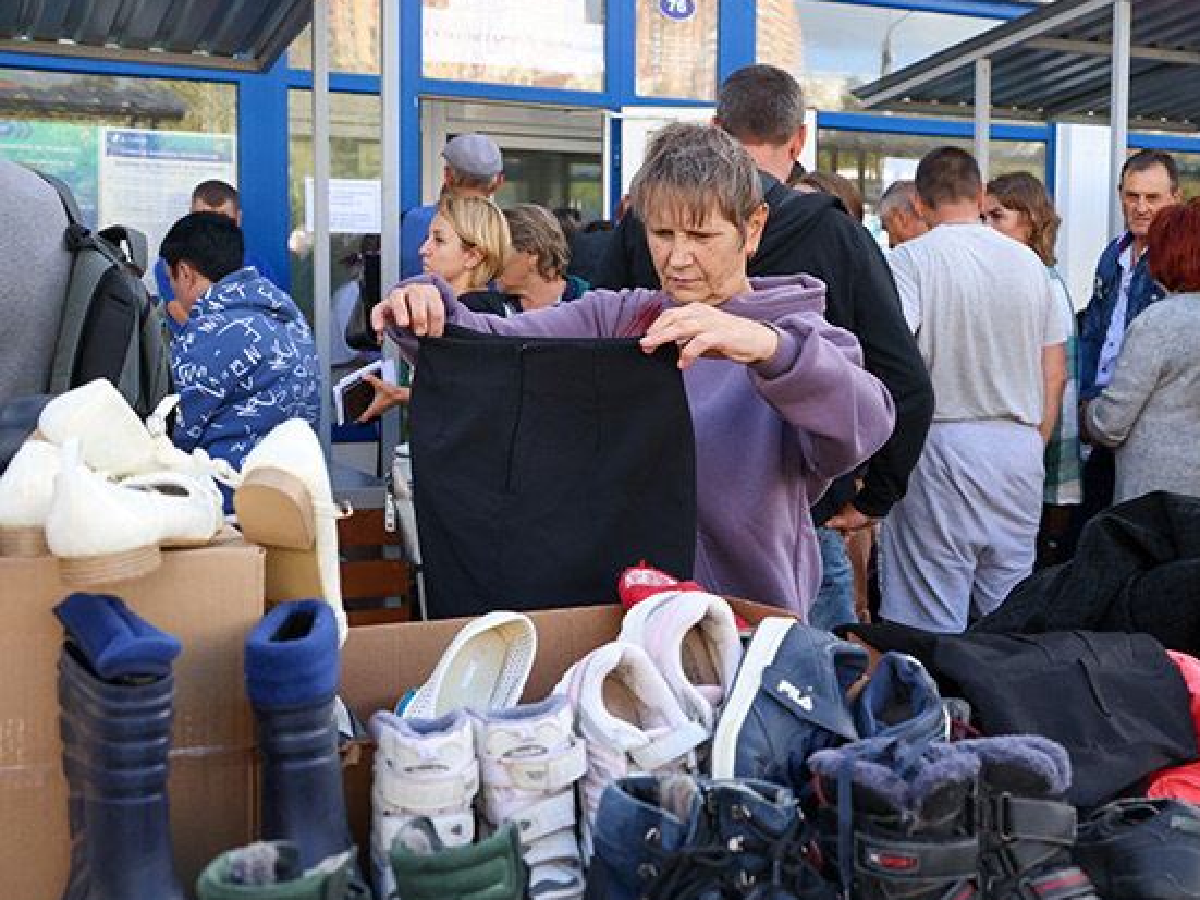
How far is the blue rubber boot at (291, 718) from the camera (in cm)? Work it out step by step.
Edges: (286, 602), (310, 867)
True size across the line of sight ≈ 23.3 cm
Apparent size = √((310 - 286)² + (867 - 602)²) = 266 px
Focal length ≈ 1380 px
Depth = focal length · true size / apparent size = 1380 · 23.3 / 266 = 120.9 cm
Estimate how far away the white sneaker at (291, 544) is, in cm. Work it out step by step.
Edges: (274, 429), (342, 647)
True size across the line of sight ≈ 22.6 cm
Apparent size = √((342 - 274)² + (647 - 429)²) = 228 px
Depth = focal length · true size / apparent size = 1380 · 22.6 / 228 = 136.8 cm
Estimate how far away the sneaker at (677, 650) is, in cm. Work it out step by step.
Edges: (635, 604), (723, 701)
True size across the line of sight ≈ 14.9 cm
Apparent size = √((723 - 635)² + (701 - 604)²) = 131 px
Depth = focal length · true size / apparent size = 1380 · 14.9 / 131 = 157.0 cm
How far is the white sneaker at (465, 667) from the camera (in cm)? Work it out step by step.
Edges: (522, 613), (434, 718)
True size across the line of sight ≈ 16.2 cm
Apparent size = √((522 - 434)² + (718 - 613)²) = 137 px
Depth = focal length · true size / apparent size = 1380 · 16.2 / 137 = 163.2 cm
